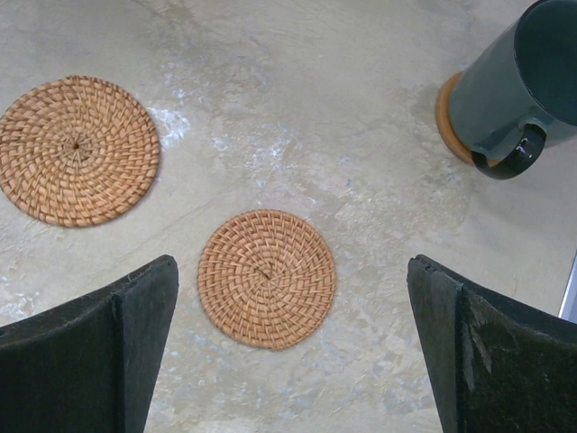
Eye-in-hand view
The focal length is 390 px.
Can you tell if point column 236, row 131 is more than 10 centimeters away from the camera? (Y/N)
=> Y
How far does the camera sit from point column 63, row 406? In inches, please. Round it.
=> 3 inches
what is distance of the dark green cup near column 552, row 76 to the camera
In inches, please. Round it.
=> 12 inches
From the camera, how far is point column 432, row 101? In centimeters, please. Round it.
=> 33 centimeters
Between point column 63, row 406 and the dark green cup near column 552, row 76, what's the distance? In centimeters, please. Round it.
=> 37 centimeters
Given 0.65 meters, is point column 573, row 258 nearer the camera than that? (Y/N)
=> Y
